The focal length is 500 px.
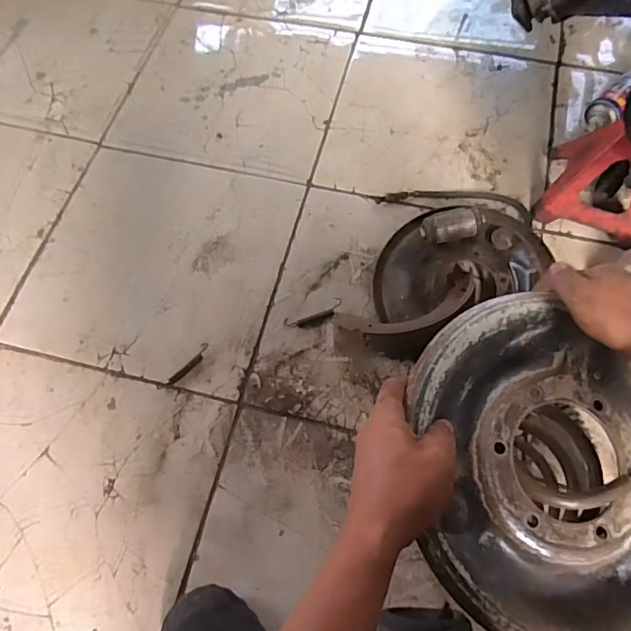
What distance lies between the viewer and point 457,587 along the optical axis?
349mm

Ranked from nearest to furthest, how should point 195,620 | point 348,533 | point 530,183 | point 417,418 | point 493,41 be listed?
point 348,533 < point 417,418 < point 195,620 < point 530,183 < point 493,41

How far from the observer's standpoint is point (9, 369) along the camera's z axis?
75.3cm

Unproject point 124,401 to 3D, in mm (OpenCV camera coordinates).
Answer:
(-280, 126, 737)

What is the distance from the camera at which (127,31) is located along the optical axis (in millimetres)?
1022

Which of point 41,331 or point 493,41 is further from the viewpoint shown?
point 493,41

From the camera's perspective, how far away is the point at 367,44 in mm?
1014

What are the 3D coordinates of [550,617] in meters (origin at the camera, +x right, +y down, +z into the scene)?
(0.170, 0.218, 0.362)

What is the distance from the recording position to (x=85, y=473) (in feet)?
2.269

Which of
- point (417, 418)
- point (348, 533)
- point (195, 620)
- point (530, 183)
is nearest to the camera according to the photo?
point (348, 533)

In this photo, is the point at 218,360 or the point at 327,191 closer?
the point at 218,360

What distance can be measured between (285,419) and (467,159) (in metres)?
0.561

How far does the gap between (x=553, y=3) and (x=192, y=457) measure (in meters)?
0.890

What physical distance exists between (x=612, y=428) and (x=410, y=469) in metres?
0.199

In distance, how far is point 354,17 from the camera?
3.418 ft

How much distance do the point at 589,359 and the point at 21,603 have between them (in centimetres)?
71.2

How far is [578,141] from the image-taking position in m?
0.827

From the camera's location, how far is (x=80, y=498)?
67.7 centimetres

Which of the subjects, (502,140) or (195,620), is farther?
(502,140)

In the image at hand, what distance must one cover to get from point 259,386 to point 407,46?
751mm

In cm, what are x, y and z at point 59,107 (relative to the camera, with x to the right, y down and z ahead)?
(-48.7, -39.5, 95.4)

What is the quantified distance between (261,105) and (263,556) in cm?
77.8

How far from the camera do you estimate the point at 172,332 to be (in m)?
0.767
